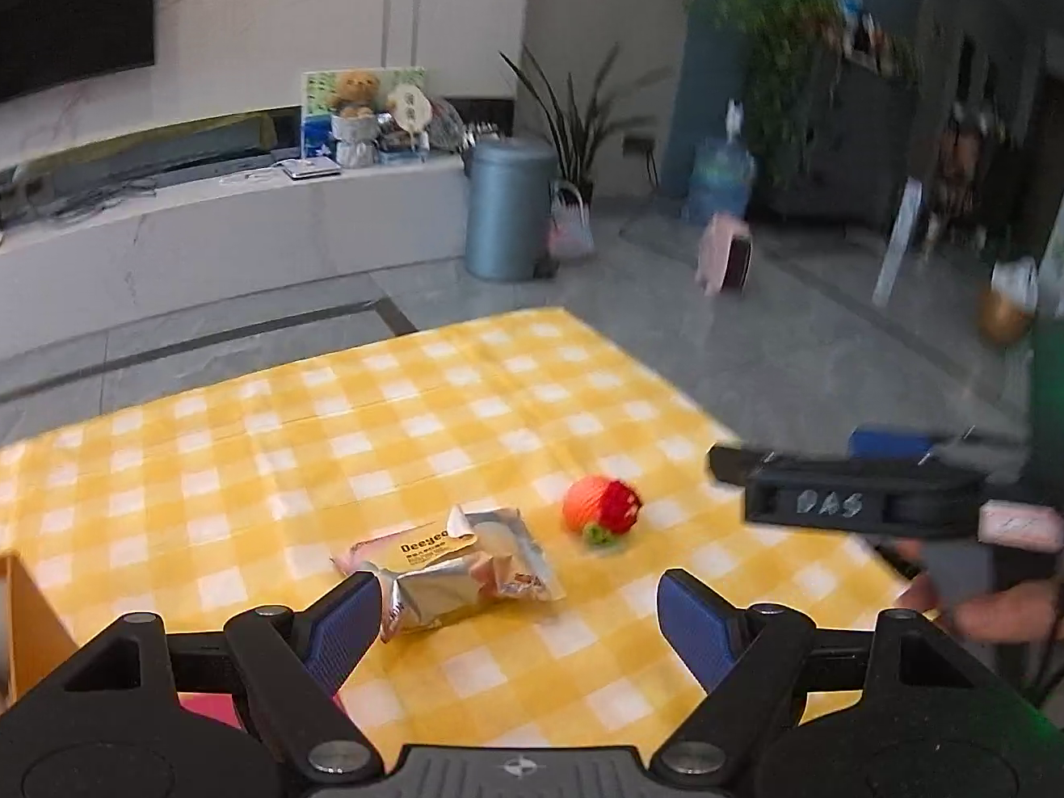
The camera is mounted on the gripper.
Suppose a haze effect is added that grows stronger toward the bottom of the picture; which of the orange toy seen at 599,509 or the brown plush toy seen at 356,86 looks hazier?
the orange toy
Which would a tape measure from the camera show a smaller reading for, the small packet seen at 437,570 or the brown plush toy seen at 356,86?
the small packet
Suppose wrapping paper unrolled sideways across the frame reached the orange toy seen at 599,509 first and the brown plush toy seen at 356,86 second. Which edge, right or left, did it start at?
right
Which of the small packet seen at 437,570 or the orange toy seen at 599,509 could be slid left, as the camera sees it, without getting any closer to the other?
the small packet
Which thirds line would the brown plush toy seen at 356,86 have to cross the centre of the frame to reach: left or right?
right
